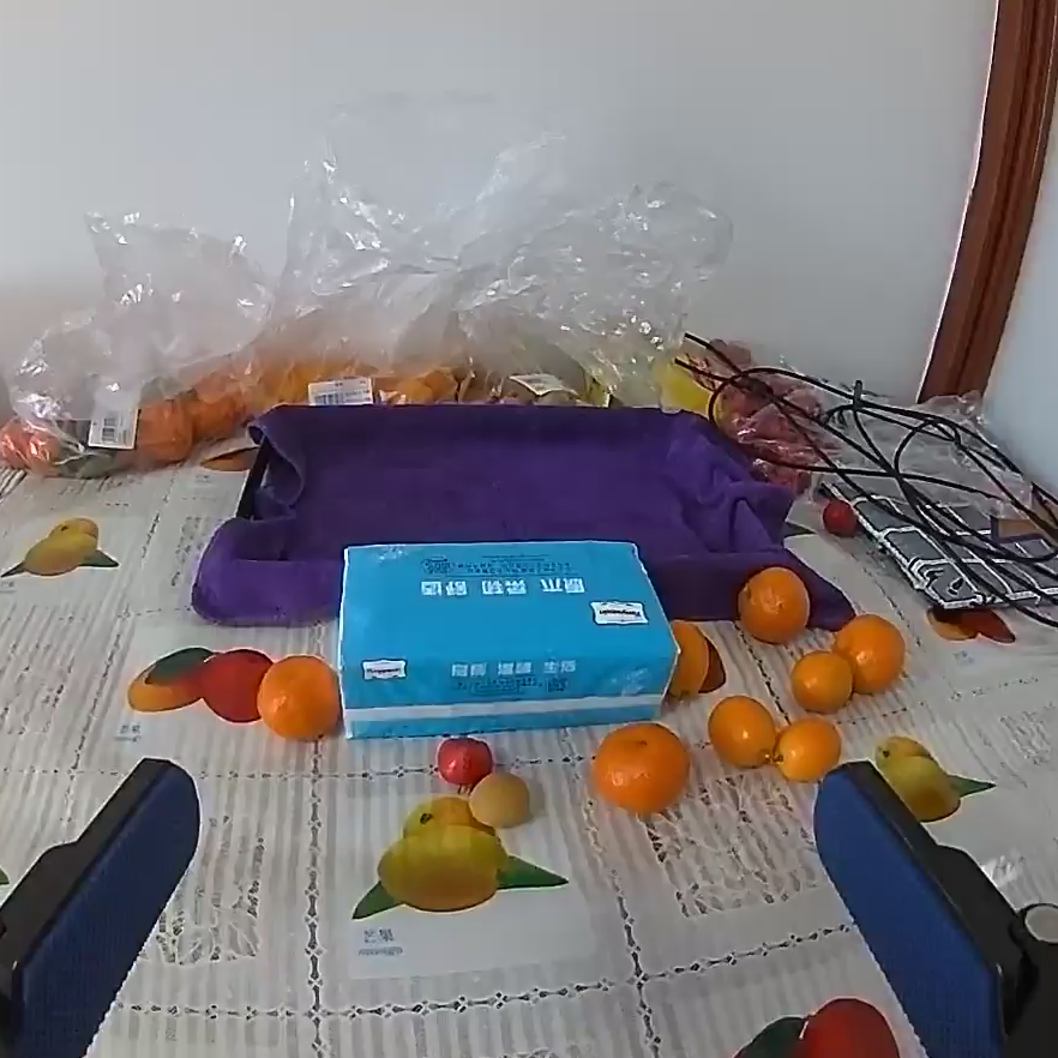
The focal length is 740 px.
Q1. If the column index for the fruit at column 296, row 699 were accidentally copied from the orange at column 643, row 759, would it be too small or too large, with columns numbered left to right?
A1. too large

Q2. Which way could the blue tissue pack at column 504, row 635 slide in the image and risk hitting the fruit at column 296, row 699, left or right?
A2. left

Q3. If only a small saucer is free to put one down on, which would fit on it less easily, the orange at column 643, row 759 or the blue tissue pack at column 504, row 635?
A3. the blue tissue pack

